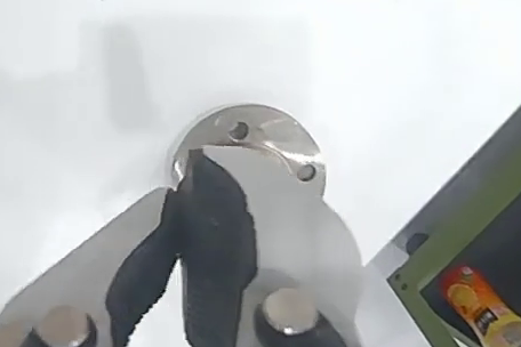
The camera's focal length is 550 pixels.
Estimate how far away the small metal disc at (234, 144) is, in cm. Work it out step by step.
True span ≈ 5.1 cm
Endpoints: (178, 142), (319, 149)
Span in pixels = √((319 − 178)² + (149 − 142)²) = 141 px
Distance = focal length × true span ÷ span in pixels = 550 × 5.1 ÷ 141 = 19.9 cm
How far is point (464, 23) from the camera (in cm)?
18.3
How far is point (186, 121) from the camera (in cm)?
19.8
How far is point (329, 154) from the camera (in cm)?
20.3
